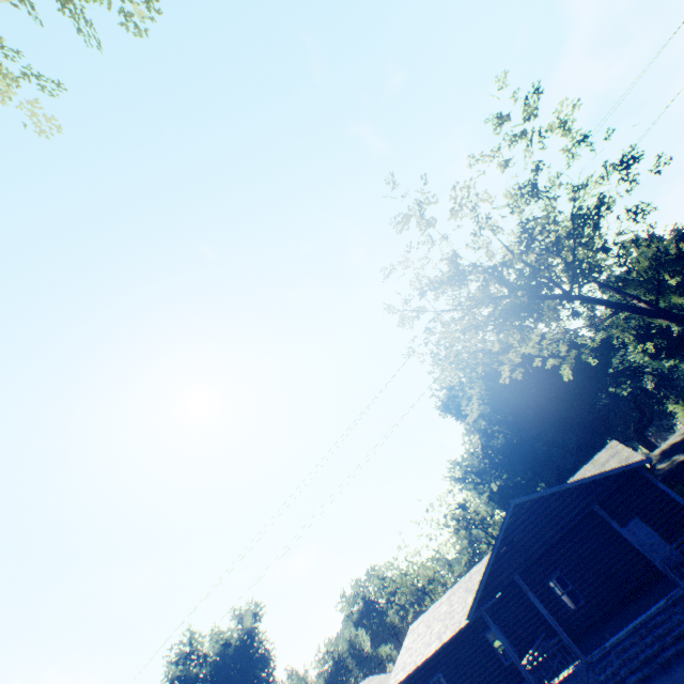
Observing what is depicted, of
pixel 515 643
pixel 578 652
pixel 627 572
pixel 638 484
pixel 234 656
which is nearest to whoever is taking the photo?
pixel 578 652

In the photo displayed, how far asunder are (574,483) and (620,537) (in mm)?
6151

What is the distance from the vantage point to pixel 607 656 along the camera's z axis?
13758mm

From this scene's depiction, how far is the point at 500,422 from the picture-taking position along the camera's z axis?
3741 cm

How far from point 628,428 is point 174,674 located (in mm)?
102609

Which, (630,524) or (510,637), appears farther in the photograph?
(510,637)

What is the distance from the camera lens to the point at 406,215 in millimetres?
17656

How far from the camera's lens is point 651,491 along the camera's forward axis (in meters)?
17.8

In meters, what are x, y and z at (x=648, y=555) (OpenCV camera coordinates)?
(12.38, 8.62, 13.83)

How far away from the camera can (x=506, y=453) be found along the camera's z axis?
3684 cm

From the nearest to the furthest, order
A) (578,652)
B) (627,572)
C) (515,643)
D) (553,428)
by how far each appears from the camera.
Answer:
1. (578,652)
2. (627,572)
3. (515,643)
4. (553,428)

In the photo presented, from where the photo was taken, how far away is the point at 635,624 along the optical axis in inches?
516

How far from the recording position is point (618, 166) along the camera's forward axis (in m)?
12.9

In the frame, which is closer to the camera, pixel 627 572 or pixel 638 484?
pixel 627 572

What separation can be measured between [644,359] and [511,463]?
32.4m

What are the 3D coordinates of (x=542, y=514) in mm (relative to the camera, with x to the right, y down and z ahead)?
(9613, 8280, 16406)

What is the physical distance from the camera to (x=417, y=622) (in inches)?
1065

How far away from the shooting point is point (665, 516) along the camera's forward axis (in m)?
17.3

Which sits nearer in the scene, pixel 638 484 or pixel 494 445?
pixel 638 484

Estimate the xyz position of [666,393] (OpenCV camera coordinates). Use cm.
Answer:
(7238, 1157, 7631)

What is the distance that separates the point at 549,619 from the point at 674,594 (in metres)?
4.85

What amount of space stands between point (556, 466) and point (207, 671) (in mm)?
76952

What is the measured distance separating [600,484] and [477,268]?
38.4 feet
